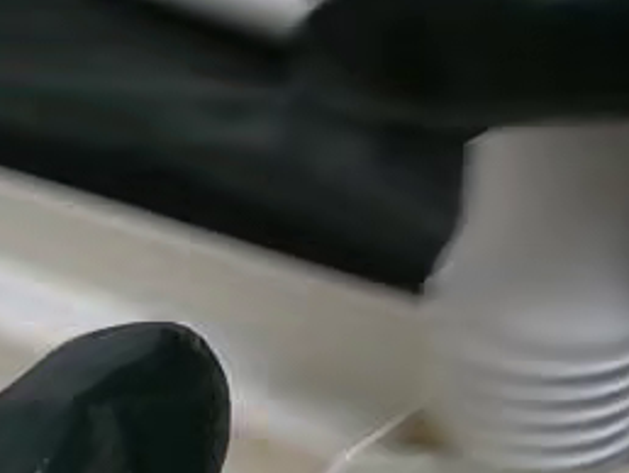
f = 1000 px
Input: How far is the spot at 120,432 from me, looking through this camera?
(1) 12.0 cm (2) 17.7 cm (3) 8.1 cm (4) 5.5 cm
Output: (3) 8.1 cm
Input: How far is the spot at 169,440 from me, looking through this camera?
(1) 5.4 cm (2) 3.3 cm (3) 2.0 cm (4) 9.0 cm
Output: (4) 9.0 cm
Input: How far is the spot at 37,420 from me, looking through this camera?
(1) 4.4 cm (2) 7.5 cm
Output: (2) 7.5 cm
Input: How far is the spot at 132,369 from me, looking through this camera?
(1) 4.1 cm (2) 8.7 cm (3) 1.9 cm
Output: (2) 8.7 cm
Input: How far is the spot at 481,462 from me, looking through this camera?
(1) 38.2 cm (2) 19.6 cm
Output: (2) 19.6 cm
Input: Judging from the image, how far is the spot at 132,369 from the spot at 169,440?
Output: 0.8 cm.
